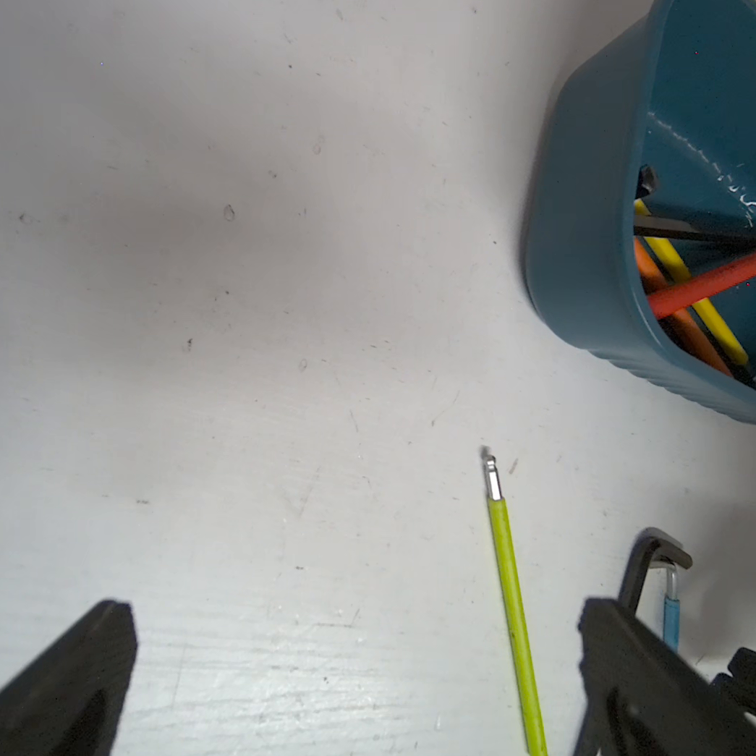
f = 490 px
(1) Would the gripper still be short of the dark teal storage box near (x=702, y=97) after advancing 50 cm in the direction it points?
Solution: no
(2) Looking down from my wrist, is the dark teal storage box off to my left?
Solution: no
